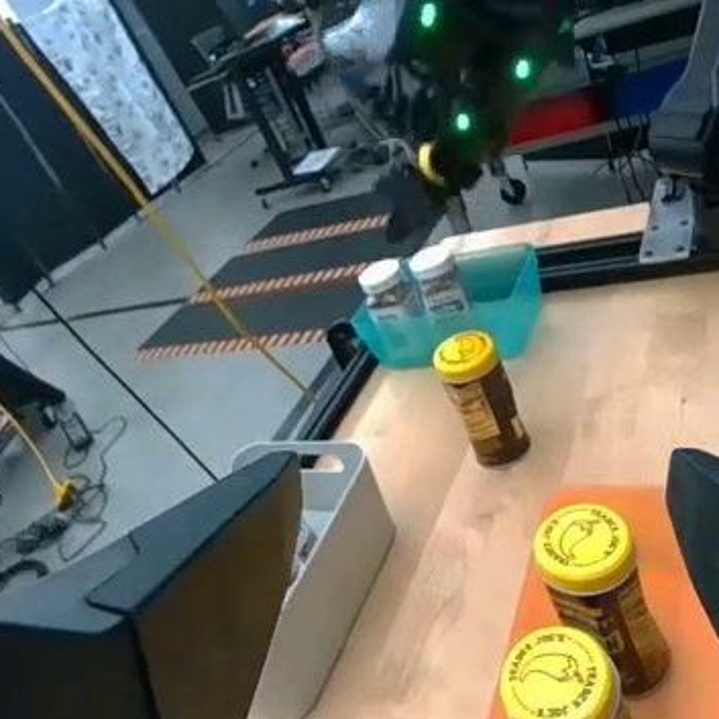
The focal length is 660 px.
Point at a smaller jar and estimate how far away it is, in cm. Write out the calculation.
Position in the image: (385, 286)
Opposite edges: (378, 261), (398, 319)
Size in the image = √((398 − 378)² + (319 − 261)²) = 61 px
Physical size ≈ 6.3 cm
Depth = focal length × physical size ÷ size in the image = 660 × 6.3 ÷ 61 = 68.2 cm
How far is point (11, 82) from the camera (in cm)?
478.9
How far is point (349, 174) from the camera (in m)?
4.427
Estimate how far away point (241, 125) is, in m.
5.798
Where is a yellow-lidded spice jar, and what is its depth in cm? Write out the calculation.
Position in the image: (585, 552)
Opposite edges: (558, 615), (641, 587)
Size in the image = √((641 − 558)² + (615 − 587)²) = 88 px
Physical size ≈ 4.3 cm
Depth = focal length × physical size ÷ size in the image = 660 × 4.3 ÷ 88 = 32.2 cm
